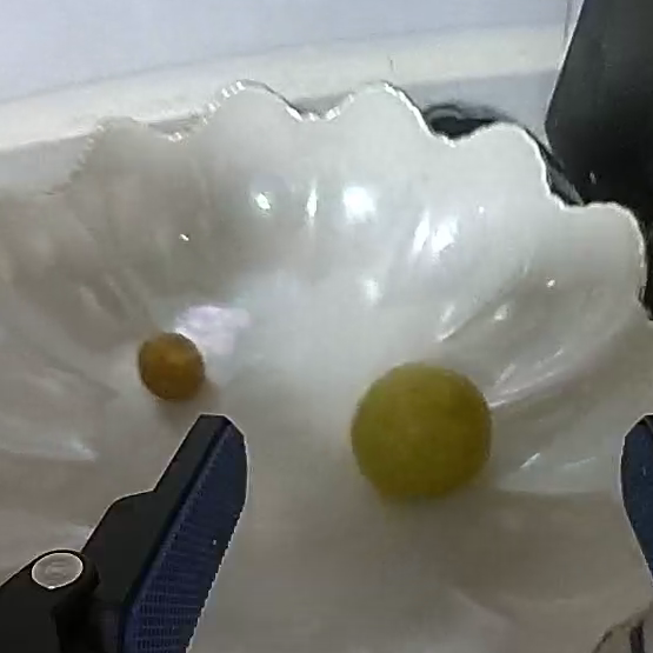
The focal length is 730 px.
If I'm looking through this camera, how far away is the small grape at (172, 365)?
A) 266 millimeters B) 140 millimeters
A) 266 millimeters

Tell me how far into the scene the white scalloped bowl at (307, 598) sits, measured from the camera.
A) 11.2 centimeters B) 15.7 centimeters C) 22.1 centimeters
C) 22.1 centimeters

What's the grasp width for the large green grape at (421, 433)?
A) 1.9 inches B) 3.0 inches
A) 1.9 inches

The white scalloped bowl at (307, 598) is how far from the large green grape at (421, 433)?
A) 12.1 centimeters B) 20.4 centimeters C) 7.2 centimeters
C) 7.2 centimeters

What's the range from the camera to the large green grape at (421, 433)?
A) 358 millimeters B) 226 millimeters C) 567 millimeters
B) 226 millimeters

